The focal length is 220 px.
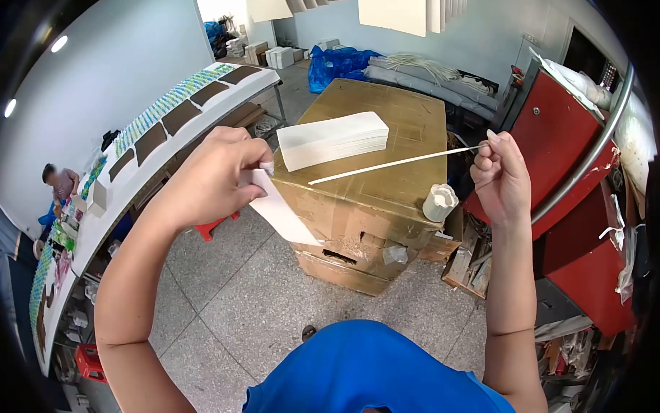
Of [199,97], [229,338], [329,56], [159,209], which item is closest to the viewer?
[159,209]

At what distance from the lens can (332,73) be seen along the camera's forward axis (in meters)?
2.394

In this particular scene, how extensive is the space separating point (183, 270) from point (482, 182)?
1.856m

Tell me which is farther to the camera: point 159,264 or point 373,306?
point 373,306

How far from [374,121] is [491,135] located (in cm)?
40.9

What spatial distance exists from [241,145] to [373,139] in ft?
1.483

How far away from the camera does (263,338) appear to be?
116.0cm

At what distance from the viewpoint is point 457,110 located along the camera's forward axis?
6.362 ft

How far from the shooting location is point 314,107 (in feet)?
2.446

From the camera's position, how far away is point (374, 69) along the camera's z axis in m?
2.293

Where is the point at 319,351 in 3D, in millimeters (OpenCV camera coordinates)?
(-17, 238, 304)

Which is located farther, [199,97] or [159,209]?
[199,97]

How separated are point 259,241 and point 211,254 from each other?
41.6cm

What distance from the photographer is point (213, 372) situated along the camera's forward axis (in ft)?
3.305

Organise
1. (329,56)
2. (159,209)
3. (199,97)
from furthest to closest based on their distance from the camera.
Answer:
(329,56) → (199,97) → (159,209)

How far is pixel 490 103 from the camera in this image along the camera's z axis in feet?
5.502

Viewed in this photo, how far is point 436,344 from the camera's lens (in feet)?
3.452

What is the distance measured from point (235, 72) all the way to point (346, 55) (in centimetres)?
177.1

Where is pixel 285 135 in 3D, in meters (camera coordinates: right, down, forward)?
(-0.115, -0.182, 0.538)

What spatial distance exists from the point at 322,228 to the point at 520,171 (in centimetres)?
57.9

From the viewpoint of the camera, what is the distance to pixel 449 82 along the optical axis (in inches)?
74.70

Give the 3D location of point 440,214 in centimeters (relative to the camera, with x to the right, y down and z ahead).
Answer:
(24.5, 1.7, 44.6)
